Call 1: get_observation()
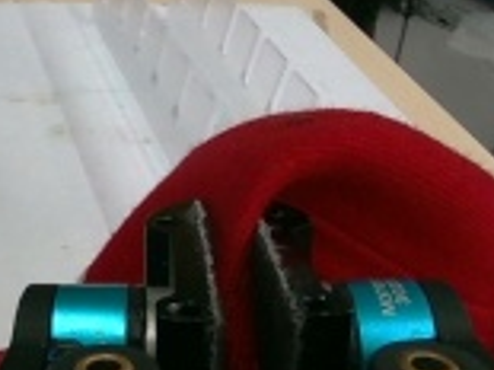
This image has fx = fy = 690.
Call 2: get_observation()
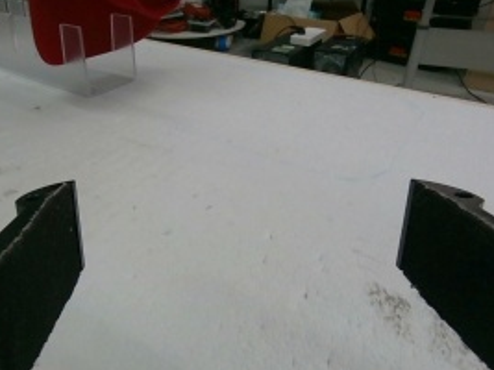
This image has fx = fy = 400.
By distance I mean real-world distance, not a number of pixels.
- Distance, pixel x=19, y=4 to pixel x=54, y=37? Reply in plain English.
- Pixel x=54, y=37 lies at a distance from pixel x=19, y=4 of about 171 mm.
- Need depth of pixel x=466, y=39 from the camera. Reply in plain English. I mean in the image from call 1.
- Along the camera's viewing axis, pixel x=466, y=39 is 2474 mm out.
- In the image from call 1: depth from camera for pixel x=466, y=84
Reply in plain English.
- The range from the camera to pixel x=466, y=84 is 2200 mm.
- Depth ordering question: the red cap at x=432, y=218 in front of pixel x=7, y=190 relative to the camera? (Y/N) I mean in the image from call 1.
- Y
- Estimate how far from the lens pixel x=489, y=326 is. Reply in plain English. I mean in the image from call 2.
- The scene depth at pixel x=489, y=326 is 78 mm.
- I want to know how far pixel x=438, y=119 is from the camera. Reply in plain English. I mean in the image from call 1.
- Along the camera's viewing axis, pixel x=438, y=119 is 598 mm out.
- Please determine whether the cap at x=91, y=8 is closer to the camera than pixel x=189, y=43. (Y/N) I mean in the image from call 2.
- Y
